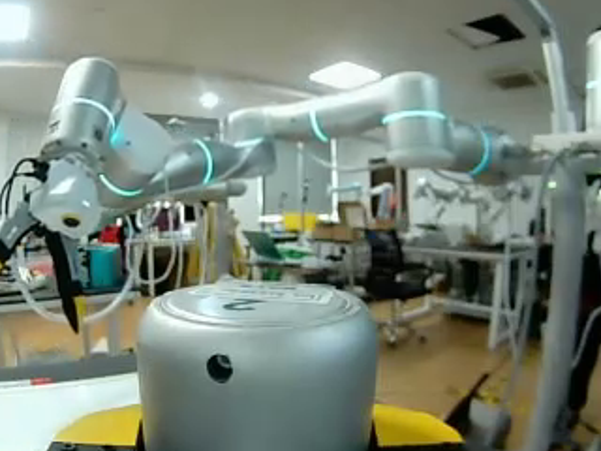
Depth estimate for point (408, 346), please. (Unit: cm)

I'd estimate 291.4 cm.

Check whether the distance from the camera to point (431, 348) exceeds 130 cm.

yes

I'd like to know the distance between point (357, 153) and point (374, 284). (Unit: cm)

Best guess: 282.5 cm.

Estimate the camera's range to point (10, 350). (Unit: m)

The depth is 1.957 m.

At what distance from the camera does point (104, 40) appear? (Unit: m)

I'd say 2.992 m.

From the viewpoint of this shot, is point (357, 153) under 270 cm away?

no

